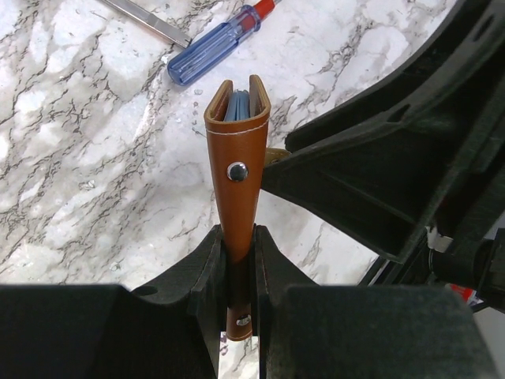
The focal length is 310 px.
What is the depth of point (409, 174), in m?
0.127
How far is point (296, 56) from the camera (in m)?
0.315
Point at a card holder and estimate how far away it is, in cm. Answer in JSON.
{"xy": [237, 142], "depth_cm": 9.4}
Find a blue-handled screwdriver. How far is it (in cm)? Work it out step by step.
Pixel: (216, 45)
Opposite edges: (216, 27), (233, 49)
Size in the image = √((233 - 216)² + (49 - 27)²) = 28 px
True size ≈ 2.3 cm
Depth = focal length · true size / size in the image = 310 · 2.3 / 28 = 25.5 cm
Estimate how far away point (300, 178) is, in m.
0.152
